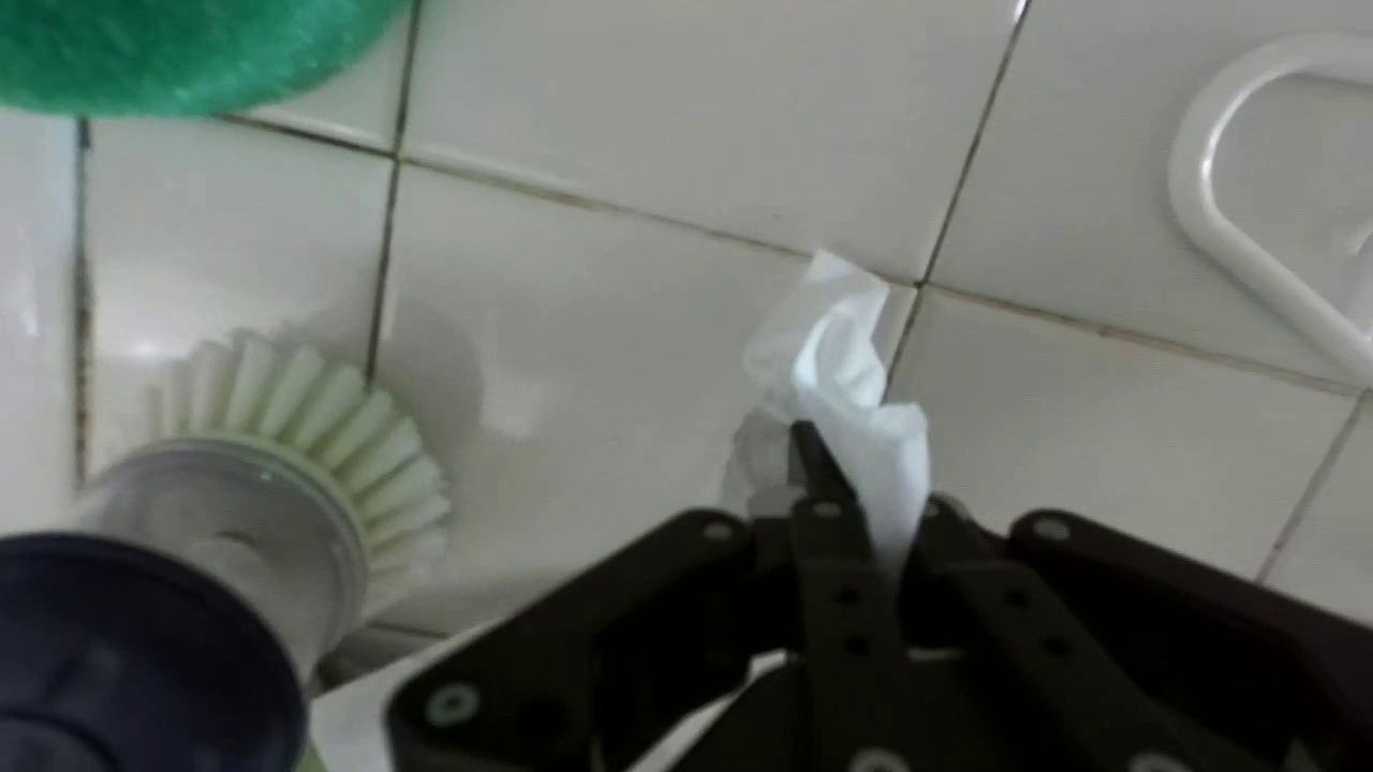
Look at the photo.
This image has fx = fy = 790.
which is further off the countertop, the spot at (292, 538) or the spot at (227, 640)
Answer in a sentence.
The spot at (227, 640) is higher.
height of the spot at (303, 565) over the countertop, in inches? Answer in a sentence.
It's 1.3 inches up.
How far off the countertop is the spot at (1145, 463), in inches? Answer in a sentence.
It's 0.0 inches up.
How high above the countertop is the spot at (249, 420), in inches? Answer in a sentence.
It's 0.7 inches up.
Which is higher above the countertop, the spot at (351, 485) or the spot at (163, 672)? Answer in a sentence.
The spot at (163, 672) is higher.
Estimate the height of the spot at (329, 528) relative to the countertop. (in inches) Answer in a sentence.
Its height is 1.2 inches.
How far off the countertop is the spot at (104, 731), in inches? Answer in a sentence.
Its height is 3.2 inches.
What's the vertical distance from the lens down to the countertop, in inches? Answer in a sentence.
The camera is at 6.4 inches.
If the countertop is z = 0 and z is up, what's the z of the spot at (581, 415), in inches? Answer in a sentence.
Its height is 0.0 inches.
